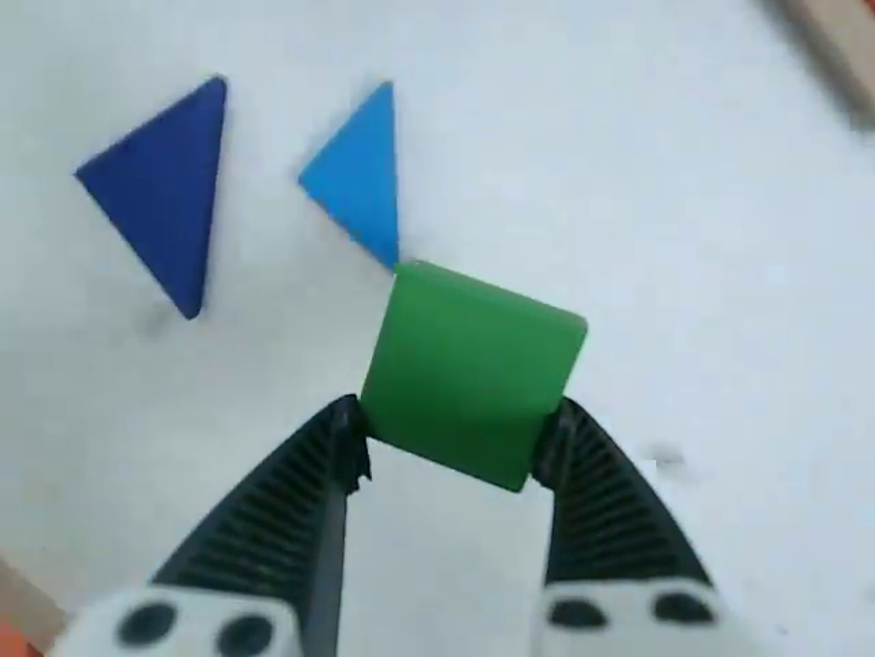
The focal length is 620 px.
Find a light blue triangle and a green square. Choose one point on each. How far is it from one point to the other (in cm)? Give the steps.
Light blue triangle: pixel (358, 173), depth ≈ 15.6 cm
Green square: pixel (472, 367), depth ≈ 12.0 cm
Gap across the image ≈ 5.3 cm
Depth gap = 15.6 − 12.0 = 3.6 cm
Total distance = √(gap across the image² + depth gap²) = √(5.3² + 3.6²) = 6.4 cm
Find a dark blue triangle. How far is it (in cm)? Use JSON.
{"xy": [162, 181], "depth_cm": 16.2}
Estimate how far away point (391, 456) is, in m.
0.198
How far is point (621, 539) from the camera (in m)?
0.090
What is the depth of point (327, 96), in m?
0.154
